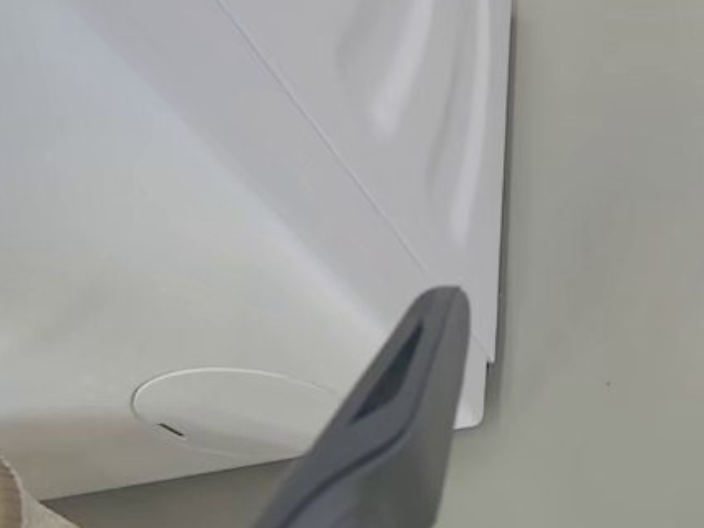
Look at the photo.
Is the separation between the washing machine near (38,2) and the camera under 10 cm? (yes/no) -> No.
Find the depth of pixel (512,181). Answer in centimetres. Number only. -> 53.7
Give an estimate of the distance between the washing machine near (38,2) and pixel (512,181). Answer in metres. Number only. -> 0.351
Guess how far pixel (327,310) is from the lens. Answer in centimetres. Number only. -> 35.5
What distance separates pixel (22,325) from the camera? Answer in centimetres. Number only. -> 39.1
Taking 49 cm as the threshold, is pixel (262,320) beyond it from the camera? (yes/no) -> No.
